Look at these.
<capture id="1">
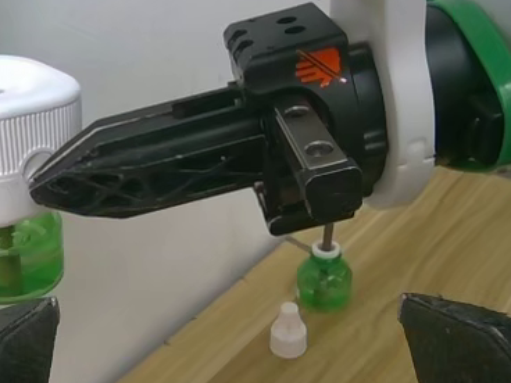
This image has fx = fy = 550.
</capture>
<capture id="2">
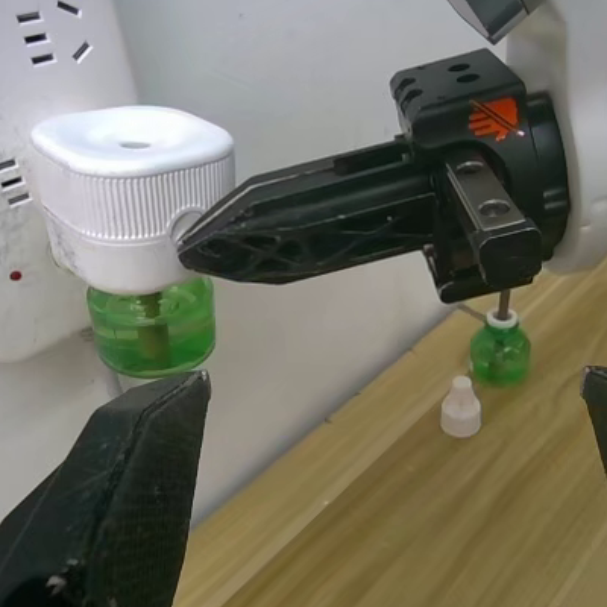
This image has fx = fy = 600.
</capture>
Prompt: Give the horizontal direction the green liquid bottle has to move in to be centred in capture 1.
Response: Right

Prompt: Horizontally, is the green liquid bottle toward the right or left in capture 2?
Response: Left

